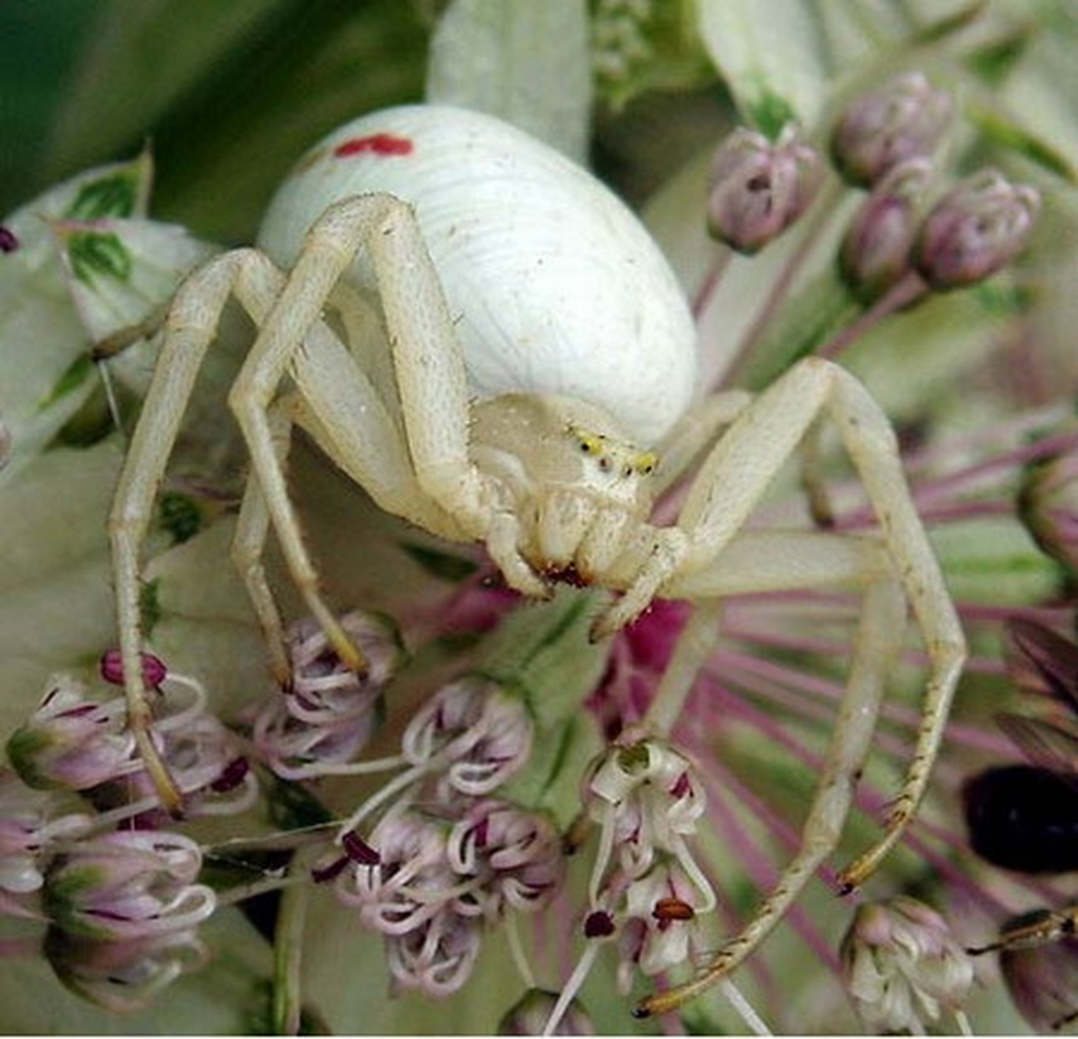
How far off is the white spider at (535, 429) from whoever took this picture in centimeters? The camera's distance to the white spider at (535, 429) comes out to 7 cm.
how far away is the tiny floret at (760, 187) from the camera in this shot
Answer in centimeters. From the lens, the tiny floret at (760, 187) is about 7 cm away.
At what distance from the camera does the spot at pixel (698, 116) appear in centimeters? Measured from the camera, the spot at pixel (698, 116) is 8 cm away.
